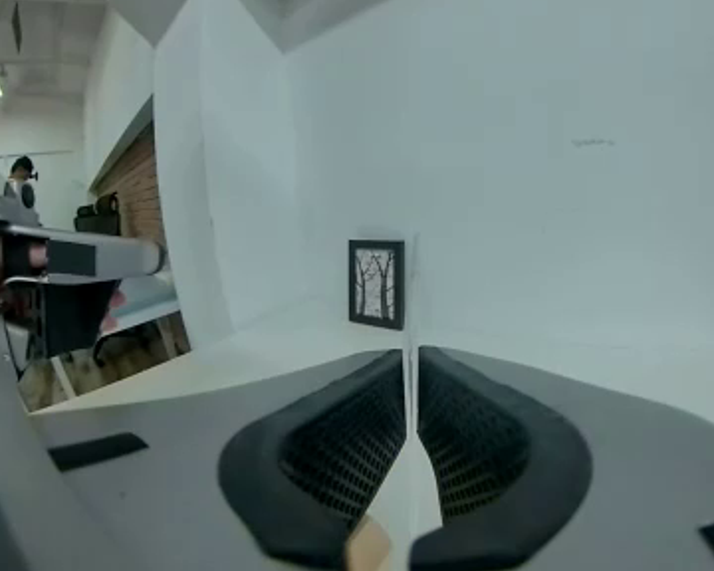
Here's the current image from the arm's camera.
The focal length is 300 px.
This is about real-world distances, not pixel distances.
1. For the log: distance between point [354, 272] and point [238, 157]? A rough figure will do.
32 cm
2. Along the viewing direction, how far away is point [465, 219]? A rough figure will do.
41 cm
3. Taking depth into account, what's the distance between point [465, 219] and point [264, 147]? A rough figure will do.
43 cm
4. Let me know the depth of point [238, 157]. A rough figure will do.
55 cm
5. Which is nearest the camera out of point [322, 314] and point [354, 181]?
Point [354, 181]
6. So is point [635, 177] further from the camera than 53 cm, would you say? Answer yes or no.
No
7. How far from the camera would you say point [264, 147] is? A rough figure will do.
58 cm
